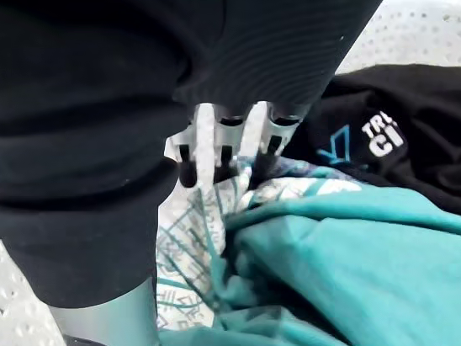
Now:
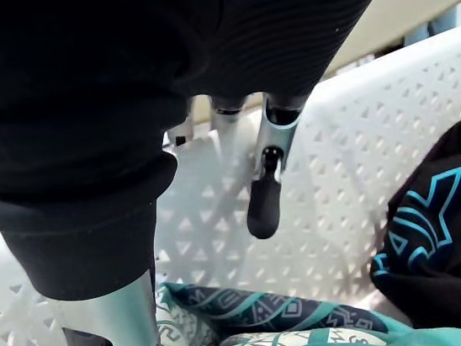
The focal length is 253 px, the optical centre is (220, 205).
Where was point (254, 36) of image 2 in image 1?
on the gripper
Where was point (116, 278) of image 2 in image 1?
on the gripper
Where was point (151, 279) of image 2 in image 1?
on the gripper
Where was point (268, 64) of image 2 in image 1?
on the gripper
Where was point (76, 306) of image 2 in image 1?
on the gripper
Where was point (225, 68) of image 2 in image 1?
on the gripper
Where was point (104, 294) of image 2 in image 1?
on the gripper
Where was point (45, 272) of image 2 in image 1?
on the gripper
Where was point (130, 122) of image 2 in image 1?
on the gripper
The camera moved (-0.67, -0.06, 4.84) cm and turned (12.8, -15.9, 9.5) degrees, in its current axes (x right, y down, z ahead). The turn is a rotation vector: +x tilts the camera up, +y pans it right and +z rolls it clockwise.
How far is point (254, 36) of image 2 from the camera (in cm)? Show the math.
In image 1: it moves with the camera, so can't triangulate
Estimated depth ~ 6.3 cm
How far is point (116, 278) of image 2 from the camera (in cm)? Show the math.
In image 1: it moves with the camera, so can't triangulate
Estimated depth ~ 6.5 cm
